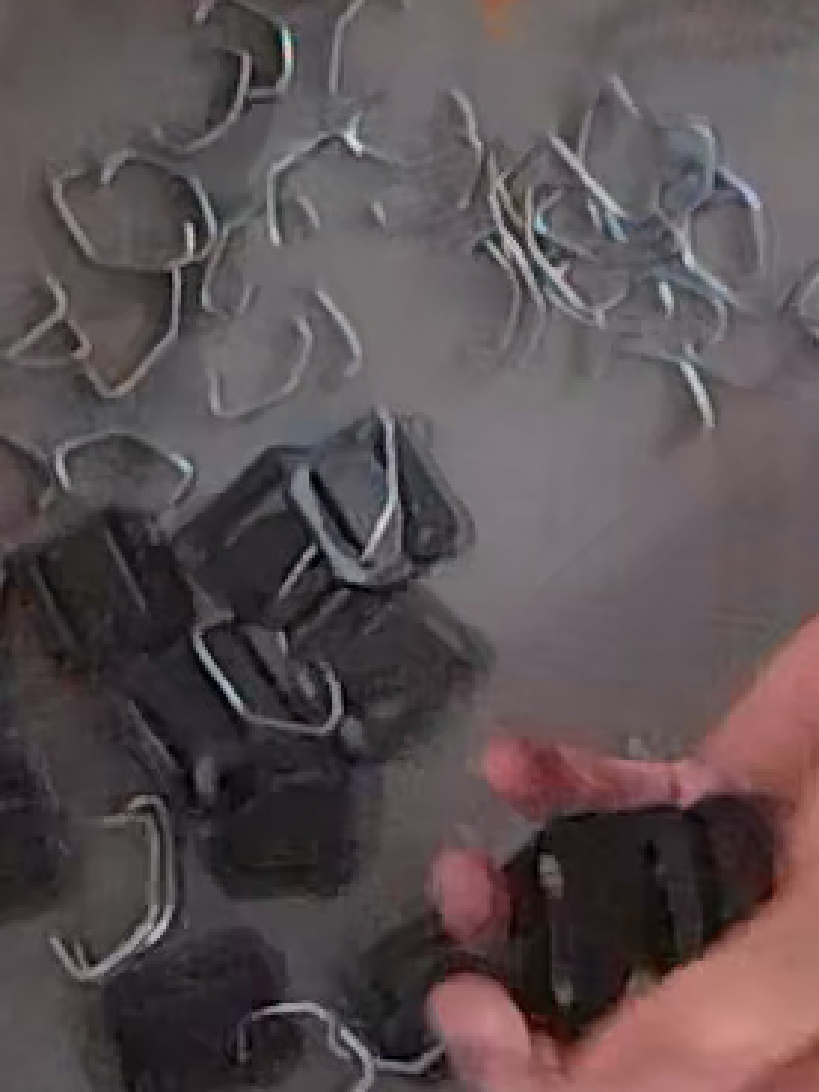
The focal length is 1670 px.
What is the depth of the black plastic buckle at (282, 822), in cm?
38.4
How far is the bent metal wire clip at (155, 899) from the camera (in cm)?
38.1
